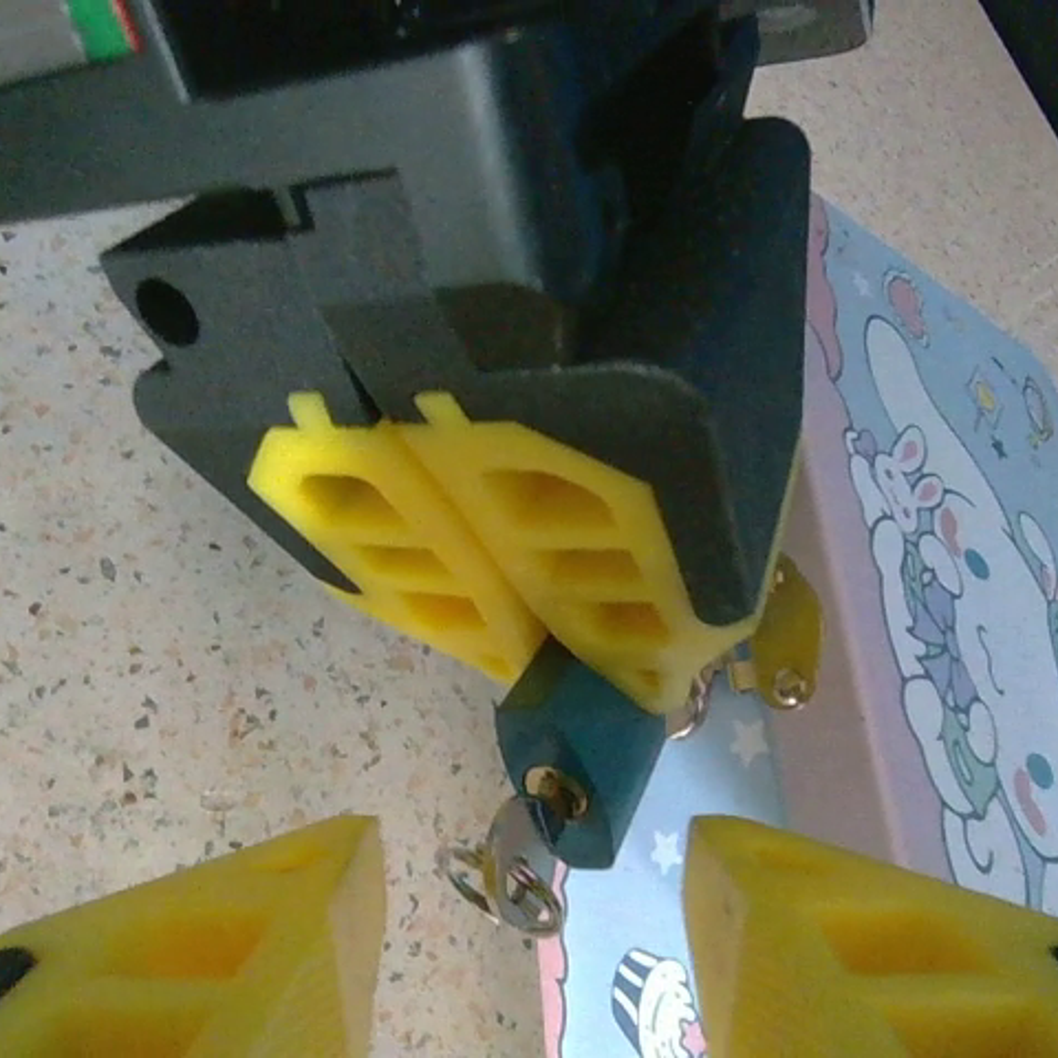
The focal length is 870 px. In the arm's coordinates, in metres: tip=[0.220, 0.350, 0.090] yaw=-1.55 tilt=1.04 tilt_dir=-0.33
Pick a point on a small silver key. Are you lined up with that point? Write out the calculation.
Small silver key: at (527, 845)
Going straight down, the gripper lands at: (513, 863)
Error right in the image ≈ 0.002 m
Error up in the image ≈ 0.002 m
Image right, in the arm's axes = (cos(yaw), sin(yaw)) = (cos(-1.55), sin(-1.55)) = (0.021, -1.000)
Image up, in the arm's axes = (-sin(yaw), cos(yaw)) = (1.000, 0.021)
Move = error right × image right + error up × image up = 0.002 × (0.021, -1.000) + 0.002 × (1.000, 0.021) = (0.002, -0.002) m
New position = tip + move = (0.220, 0.350) + (0.002, -0.002) = (0.222, 0.348) m
Length of the move = √(0.002² + (-0.002)²) = 0.003 m
Lined up (within 0.02 m)? 0.003 < 0.02, so yes
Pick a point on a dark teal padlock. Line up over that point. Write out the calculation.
Dark teal padlock: at (600, 746)
Going straight down, the gripper lands at: (513, 863)
Error right in the image ≈ 0.008 m
Error up in the image ≈ 0.013 m
Image right, in the arm's axes = (cos(yaw), sin(yaw)) = (cos(-1.55), sin(-1.55)) = (0.021, -1.000)
Image up, in the arm's axes = (-sin(yaw), cos(yaw)) = (1.000, 0.021)
Move = error right × image right + error up × image up = 0.008 × (0.021, -1.000) + 0.013 × (1.000, 0.021) = (0.013, -0.008) m
New position = tip + move = (0.220, 0.350) + (0.013, -0.008) = (0.233, 0.342) m
Length of the move = √(0.013² + (-0.008)²) = 0.015 m
Already lined up (within 0.02 m)? 0.015 < 0.02, so yes
